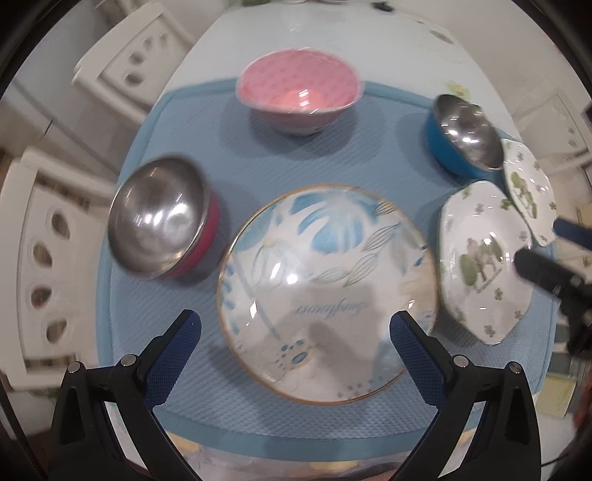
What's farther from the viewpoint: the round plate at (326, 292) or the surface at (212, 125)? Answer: the surface at (212, 125)
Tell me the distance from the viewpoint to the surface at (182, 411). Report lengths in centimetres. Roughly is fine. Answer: ~20 cm
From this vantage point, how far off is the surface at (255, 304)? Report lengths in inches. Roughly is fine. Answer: ~8 in
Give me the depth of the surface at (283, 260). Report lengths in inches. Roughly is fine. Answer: ~8 in
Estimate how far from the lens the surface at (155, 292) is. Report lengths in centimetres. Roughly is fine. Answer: ~23 cm
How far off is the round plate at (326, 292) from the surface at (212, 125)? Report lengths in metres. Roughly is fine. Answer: ~0.27 m
